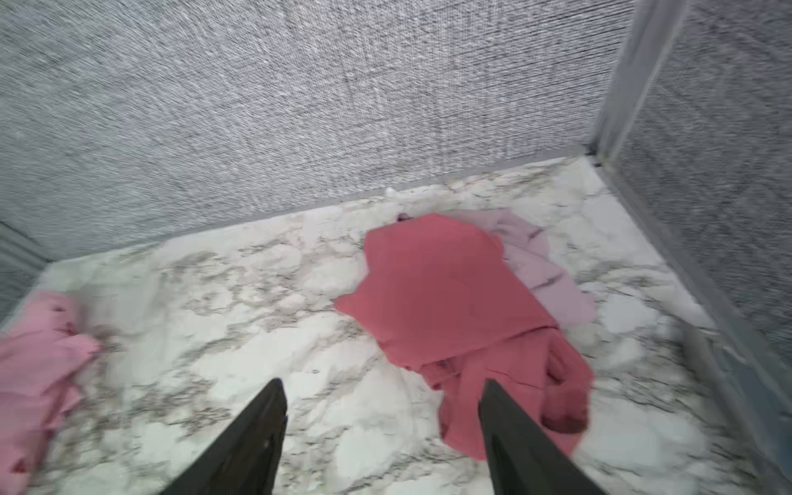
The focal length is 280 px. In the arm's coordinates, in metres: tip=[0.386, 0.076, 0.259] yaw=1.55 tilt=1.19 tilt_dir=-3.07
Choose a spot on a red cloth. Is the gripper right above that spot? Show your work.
Red cloth: at (455, 320)
Spot straight below the gripper: (435, 459)
Offset right in the picture: about 0.037 m
Offset up in the picture: about 0.093 m
Picture right, in the arm's axes = (cos(yaw), sin(yaw)) = (cos(1.55), sin(1.55)) = (0.021, 1.000)
Picture up, in the arm's axes = (-sin(yaw), cos(yaw)) = (-1.000, 0.021)
Move = offset right * picture right + offset up * picture up = 0.037 * (0.021, 1.000) + 0.093 * (-1.000, 0.021) = (-0.092, 0.039) m
Target = tip + move = (0.386, 0.076) + (-0.092, 0.039) = (0.294, 0.115) m
Length of the move = sqrt((-0.092)^2 + 0.039^2) = 0.100 m
Lined up (within 0.02 m)? 0.100 >= 0.02, so no
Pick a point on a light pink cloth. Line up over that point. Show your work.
Light pink cloth: at (570, 306)
Spot straight below the gripper: (435, 459)
Offset right in the picture: about 0.177 m
Offset up in the picture: about 0.131 m
Picture right, in the arm's axes = (cos(yaw), sin(yaw)) = (cos(1.55), sin(1.55)) = (0.021, 1.000)
Picture up, in the arm's axes = (-sin(yaw), cos(yaw)) = (-1.000, 0.021)
Move = offset right * picture right + offset up * picture up = 0.177 * (0.021, 1.000) + 0.131 * (-1.000, 0.021) = (-0.127, 0.180) m
Target = tip + move = (0.386, 0.076) + (-0.127, 0.180) = (0.259, 0.256) m
Length of the move = sqrt((-0.127)^2 + 0.180^2) = 0.220 m
Lined up already (within 0.02 m)? 0.220 >= 0.02, so no
